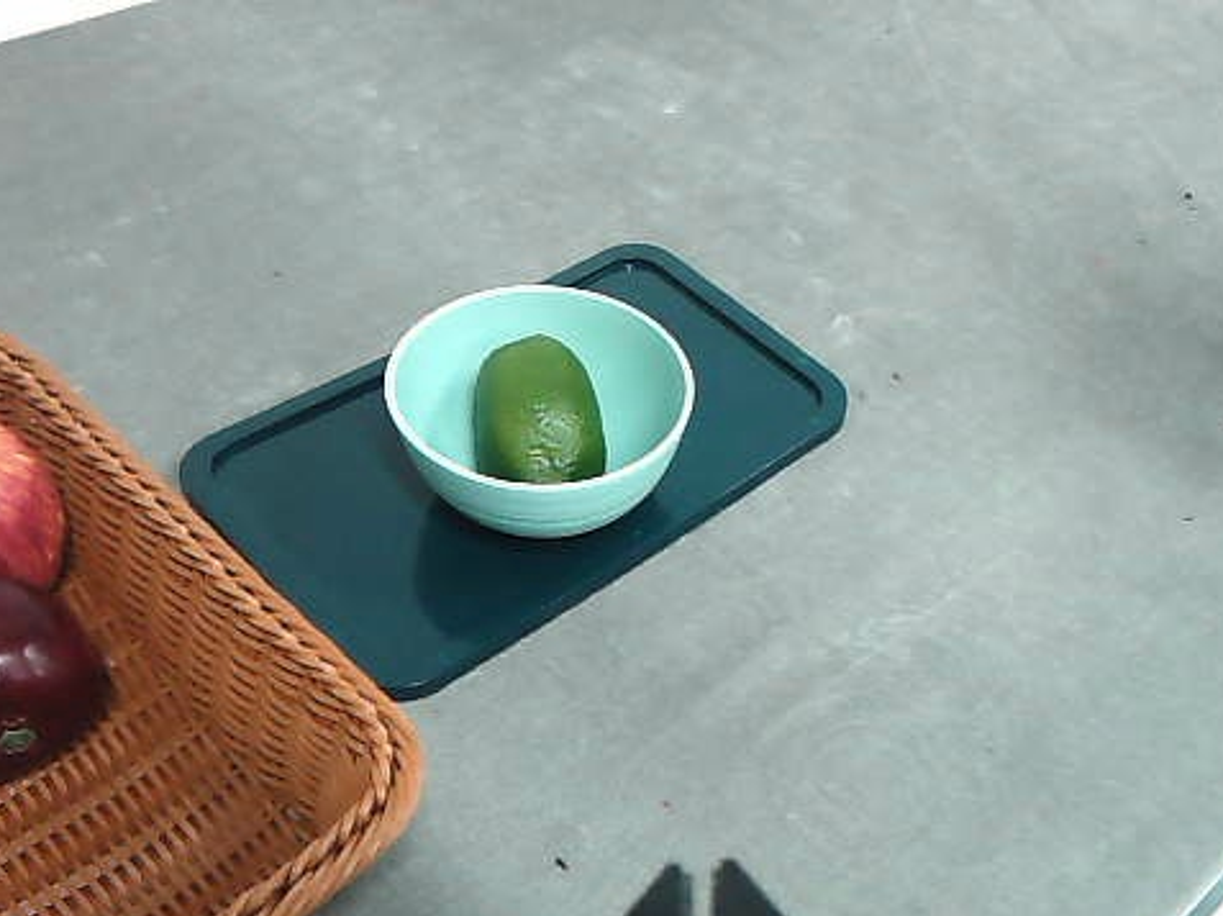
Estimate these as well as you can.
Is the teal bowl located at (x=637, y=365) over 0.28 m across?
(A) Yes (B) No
(B) No

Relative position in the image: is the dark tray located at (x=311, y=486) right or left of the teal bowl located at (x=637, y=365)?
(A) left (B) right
(A) left

